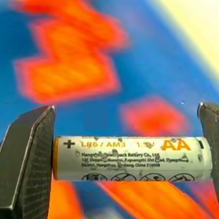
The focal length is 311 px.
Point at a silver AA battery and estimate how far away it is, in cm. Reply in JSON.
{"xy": [131, 157], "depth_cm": 9.2}
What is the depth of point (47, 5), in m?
0.258
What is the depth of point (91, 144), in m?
0.094
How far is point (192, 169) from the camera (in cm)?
9.0
